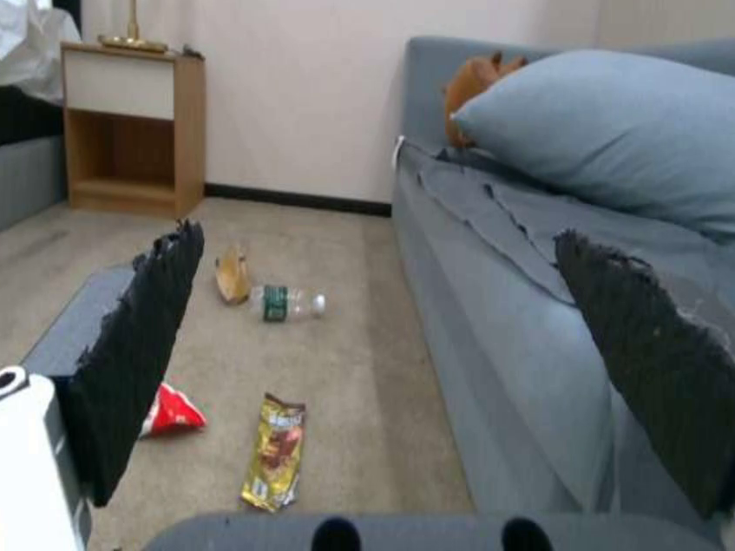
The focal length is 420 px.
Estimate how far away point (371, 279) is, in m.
1.286
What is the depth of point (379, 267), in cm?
136.9
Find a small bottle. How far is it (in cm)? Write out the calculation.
Pixel: (276, 305)
Edges: (250, 303), (325, 303)
Apparent size = 325 - 250 = 75 px
Actual size ≈ 19.6 cm
Depth = focal length * actual size / apparent size = 420 * 19.6 / 75 = 109.8 cm
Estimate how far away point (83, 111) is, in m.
1.540
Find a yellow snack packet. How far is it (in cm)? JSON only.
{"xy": [270, 487], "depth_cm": 60.4}
